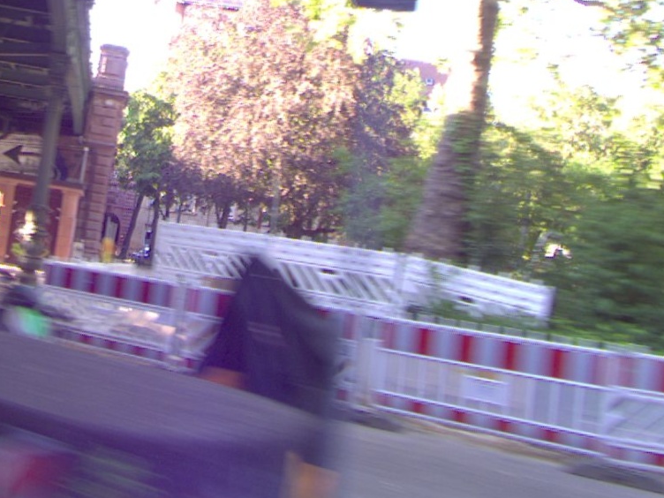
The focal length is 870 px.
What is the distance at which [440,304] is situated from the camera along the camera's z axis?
12614mm

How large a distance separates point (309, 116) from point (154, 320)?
23.4 m

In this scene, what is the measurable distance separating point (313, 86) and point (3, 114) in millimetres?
12818

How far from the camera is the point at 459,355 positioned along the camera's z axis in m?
8.67

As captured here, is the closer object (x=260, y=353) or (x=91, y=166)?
(x=260, y=353)

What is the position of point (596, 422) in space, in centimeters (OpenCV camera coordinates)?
(308, 198, 1125)

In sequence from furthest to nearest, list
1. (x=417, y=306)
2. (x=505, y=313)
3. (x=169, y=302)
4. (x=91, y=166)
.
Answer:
(x=91, y=166) → (x=417, y=306) → (x=505, y=313) → (x=169, y=302)

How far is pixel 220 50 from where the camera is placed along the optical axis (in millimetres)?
40615

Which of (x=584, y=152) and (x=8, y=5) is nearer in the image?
(x=8, y=5)

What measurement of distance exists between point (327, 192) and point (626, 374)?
26660 millimetres

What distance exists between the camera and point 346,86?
120 feet

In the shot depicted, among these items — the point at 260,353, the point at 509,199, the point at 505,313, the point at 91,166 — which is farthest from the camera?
the point at 91,166

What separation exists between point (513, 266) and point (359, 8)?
37.4 feet

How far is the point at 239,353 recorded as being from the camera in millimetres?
4069

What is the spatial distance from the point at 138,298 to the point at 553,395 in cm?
538

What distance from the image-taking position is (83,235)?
95.0 ft

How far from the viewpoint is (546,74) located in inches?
812

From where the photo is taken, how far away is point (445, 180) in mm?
15096

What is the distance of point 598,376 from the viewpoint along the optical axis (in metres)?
8.20

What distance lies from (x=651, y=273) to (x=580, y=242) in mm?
1157

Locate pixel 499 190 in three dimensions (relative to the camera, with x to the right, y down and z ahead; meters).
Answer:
(2.79, -0.99, 15.79)

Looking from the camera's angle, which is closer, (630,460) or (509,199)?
(630,460)

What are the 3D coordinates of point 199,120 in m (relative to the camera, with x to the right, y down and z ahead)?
(-5.63, -5.29, 36.78)
